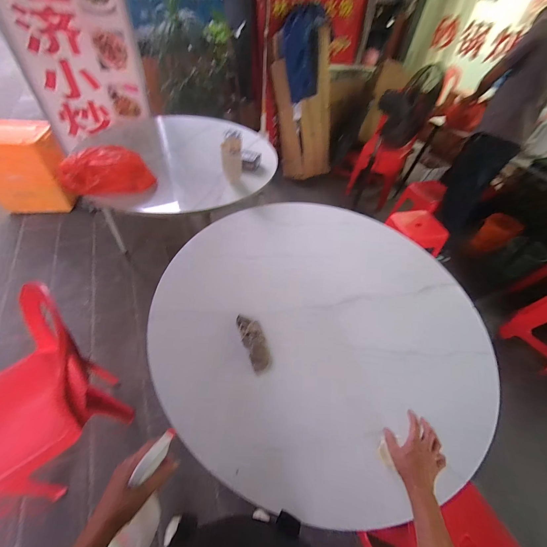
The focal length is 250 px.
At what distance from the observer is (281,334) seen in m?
0.855

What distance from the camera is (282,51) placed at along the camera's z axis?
2.039m

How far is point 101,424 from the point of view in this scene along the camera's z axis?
3.723ft

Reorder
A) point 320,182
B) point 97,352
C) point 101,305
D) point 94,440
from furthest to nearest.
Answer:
point 320,182, point 101,305, point 97,352, point 94,440

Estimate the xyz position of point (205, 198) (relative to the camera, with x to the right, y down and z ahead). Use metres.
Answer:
(-0.565, -0.623, 2.084)

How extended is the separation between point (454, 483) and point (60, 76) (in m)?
2.789

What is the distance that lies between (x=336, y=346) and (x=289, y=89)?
2267mm

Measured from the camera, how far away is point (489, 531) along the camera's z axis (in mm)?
757

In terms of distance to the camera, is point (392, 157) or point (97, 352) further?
point (392, 157)

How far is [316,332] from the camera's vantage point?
87.5 centimetres

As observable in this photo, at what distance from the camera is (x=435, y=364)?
0.807 meters

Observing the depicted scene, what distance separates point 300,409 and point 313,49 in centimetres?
260.3

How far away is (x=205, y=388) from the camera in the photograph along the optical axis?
679 millimetres

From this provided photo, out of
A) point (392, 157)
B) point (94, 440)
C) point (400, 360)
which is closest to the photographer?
point (400, 360)

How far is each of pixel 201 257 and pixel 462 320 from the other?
3.101 ft

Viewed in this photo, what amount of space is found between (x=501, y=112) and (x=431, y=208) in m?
0.650

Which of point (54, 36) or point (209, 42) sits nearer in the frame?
point (54, 36)

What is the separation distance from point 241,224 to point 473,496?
1224 mm

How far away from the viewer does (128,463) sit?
409 mm

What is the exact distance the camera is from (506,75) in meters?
1.548

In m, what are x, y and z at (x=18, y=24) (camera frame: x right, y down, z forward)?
(-1.444, -1.413, 1.428)

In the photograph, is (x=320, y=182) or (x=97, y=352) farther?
(x=320, y=182)

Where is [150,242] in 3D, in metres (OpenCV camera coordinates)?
(-0.994, -0.254, 2.044)
